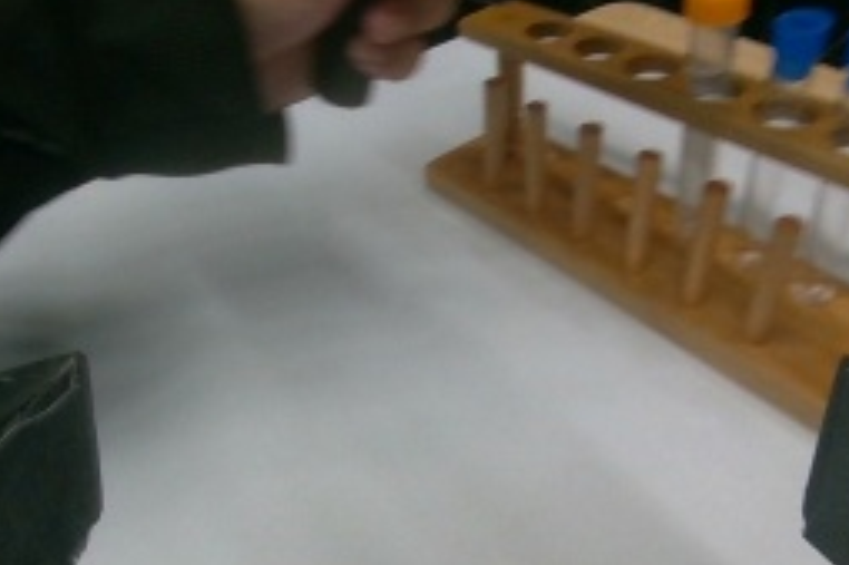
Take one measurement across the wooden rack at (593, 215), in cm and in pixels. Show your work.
Physical size ≈ 10.3 cm
Edges: (663, 331), (753, 83)
Size in pixels = √((753 - 663)² + (331 - 83)²) = 264 px
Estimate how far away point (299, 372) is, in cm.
32.4
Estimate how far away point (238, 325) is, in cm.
35.0
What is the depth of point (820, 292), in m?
0.296
